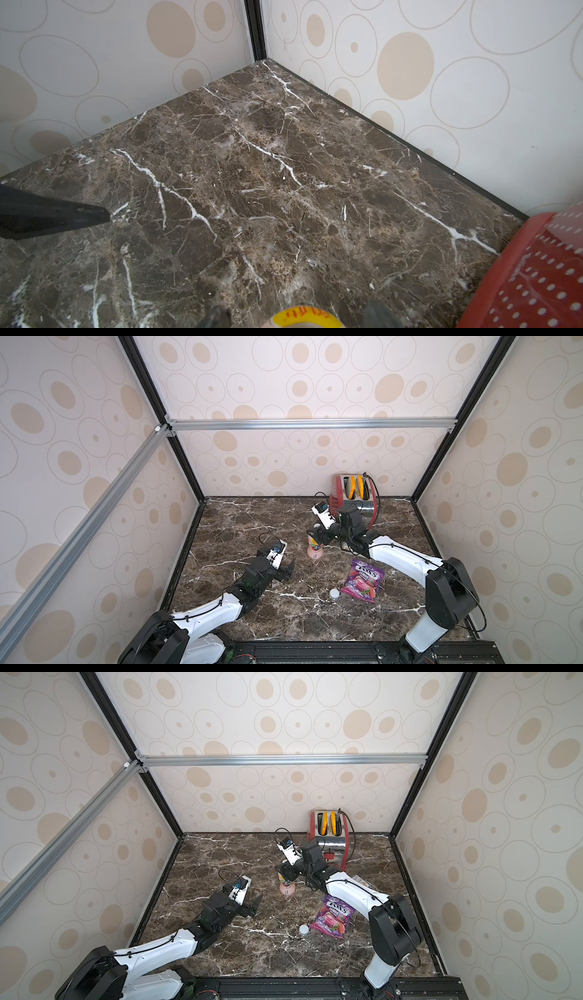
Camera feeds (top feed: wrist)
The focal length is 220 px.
forward gap from the jaw tips along the gripper's axis to the red dotted toaster @ (541,299) - 6.0 centimetres.
the red dotted toaster @ (541,299) sideways distance from gripper - 19.7 centimetres to the right.
